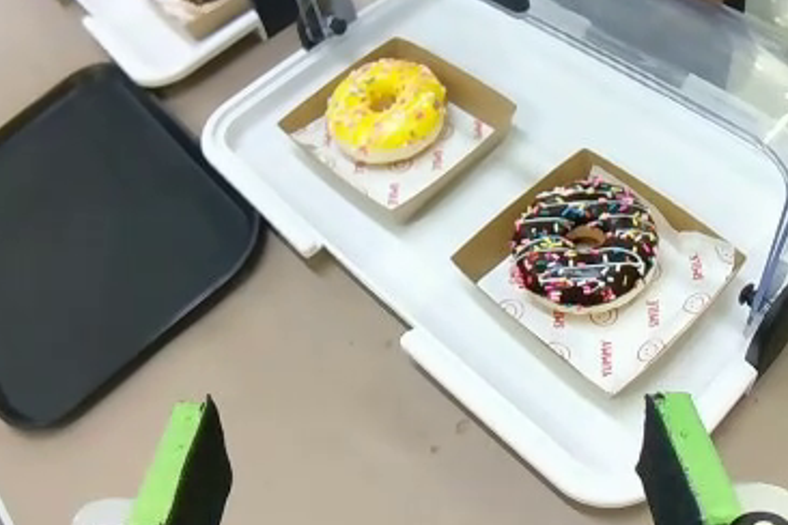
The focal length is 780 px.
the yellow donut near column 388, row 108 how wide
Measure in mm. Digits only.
95
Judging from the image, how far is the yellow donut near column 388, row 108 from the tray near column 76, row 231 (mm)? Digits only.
288
